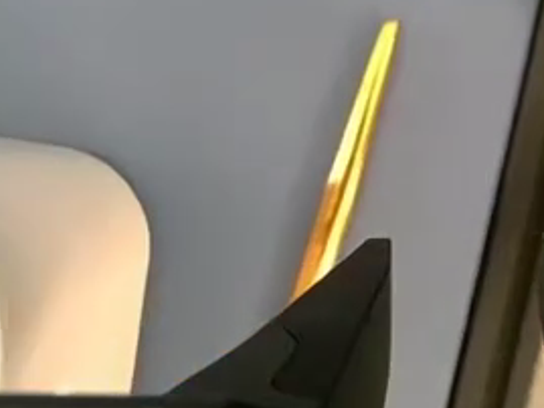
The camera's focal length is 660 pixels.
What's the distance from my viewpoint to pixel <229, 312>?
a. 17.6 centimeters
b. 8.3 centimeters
a
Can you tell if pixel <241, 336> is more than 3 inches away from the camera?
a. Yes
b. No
a
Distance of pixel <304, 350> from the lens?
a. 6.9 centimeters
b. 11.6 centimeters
a
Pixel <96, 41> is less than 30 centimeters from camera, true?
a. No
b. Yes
b
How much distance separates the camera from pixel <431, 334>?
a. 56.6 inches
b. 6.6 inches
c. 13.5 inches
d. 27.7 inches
b
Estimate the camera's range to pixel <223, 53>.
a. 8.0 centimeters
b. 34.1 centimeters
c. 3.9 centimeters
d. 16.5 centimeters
d
